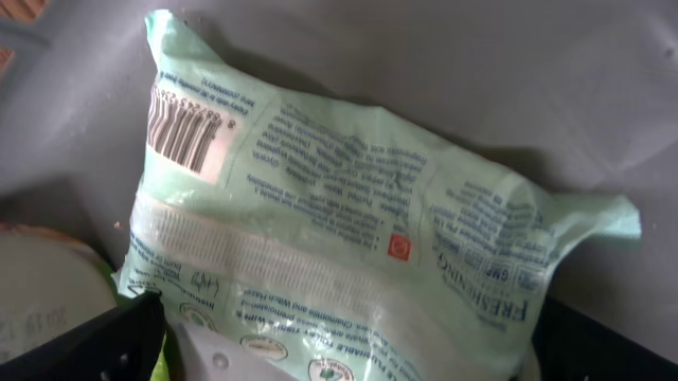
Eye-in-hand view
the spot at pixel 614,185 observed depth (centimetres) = 8.7
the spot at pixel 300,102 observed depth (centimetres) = 8.5
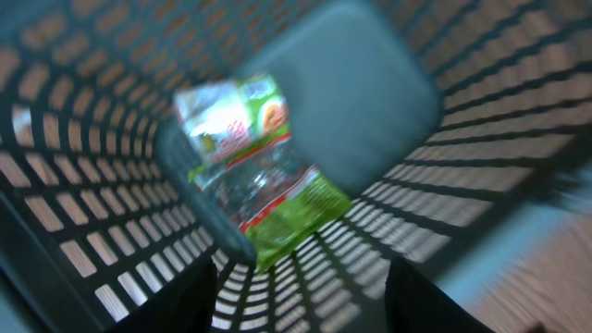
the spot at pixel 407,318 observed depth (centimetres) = 6.7
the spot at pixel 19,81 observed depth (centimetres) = 20.4
